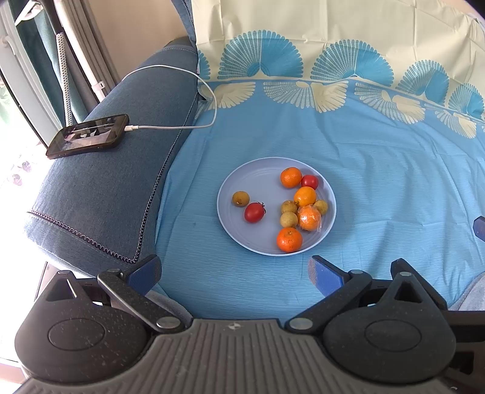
**Identify the phone and give its position relative to the camera as x, y, z in cm, using the axes x forward, y right, z up.**
(29.5, -24.0, 10.8)

